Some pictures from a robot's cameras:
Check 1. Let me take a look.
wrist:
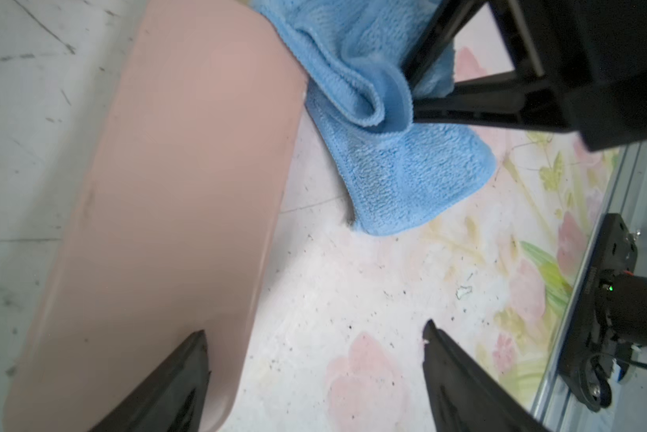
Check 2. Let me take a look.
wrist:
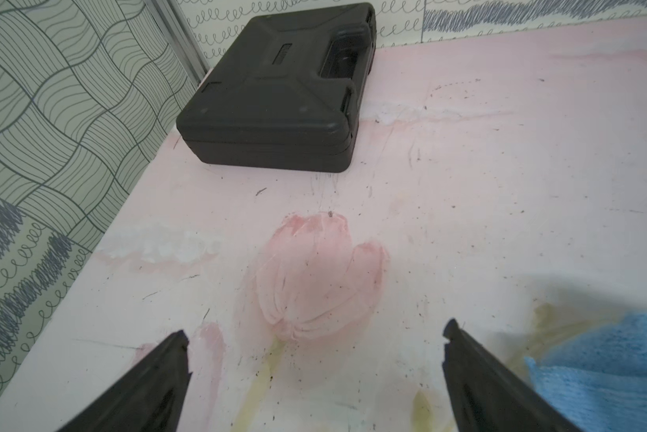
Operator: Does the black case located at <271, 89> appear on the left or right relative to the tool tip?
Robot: left
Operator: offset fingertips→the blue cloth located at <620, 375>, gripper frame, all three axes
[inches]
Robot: right 5.6 / down 1.5 / forward 0.5
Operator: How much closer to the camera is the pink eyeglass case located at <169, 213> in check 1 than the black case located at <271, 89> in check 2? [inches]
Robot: 6.8
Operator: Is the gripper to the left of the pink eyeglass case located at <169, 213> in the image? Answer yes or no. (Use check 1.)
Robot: no
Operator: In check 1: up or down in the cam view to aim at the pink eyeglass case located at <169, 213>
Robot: up
